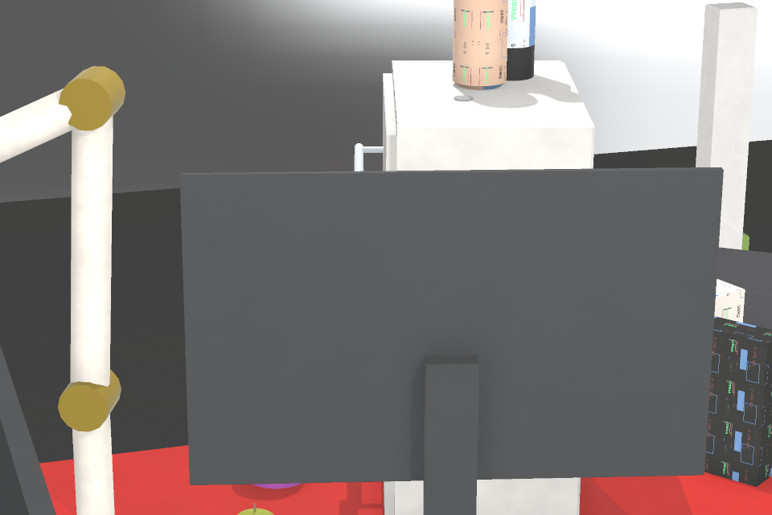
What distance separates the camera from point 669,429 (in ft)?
6.60

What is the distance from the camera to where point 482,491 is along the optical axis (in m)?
2.17

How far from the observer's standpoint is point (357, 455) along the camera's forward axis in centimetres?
200.1

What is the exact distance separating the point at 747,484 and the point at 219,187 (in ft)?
2.72

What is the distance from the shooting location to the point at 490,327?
6.442 ft

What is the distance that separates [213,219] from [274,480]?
0.983ft

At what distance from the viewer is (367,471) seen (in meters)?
2.01

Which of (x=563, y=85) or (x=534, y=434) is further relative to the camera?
(x=563, y=85)

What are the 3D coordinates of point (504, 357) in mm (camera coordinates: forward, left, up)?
(1975, -125, -106)

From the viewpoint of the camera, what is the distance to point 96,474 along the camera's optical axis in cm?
207.1

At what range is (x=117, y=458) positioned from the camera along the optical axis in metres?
2.39

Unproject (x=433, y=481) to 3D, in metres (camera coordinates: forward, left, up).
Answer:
(1.987, -0.050, -0.238)

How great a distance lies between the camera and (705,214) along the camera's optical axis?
6.356 feet

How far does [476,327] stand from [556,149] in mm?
227

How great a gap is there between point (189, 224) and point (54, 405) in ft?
10.27

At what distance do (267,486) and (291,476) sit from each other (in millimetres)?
309

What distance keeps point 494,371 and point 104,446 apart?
1.458 ft

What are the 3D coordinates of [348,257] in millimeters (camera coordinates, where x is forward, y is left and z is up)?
(1931, 39, 0)

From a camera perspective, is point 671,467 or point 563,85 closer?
point 671,467

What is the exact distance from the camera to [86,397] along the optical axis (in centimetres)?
203.1
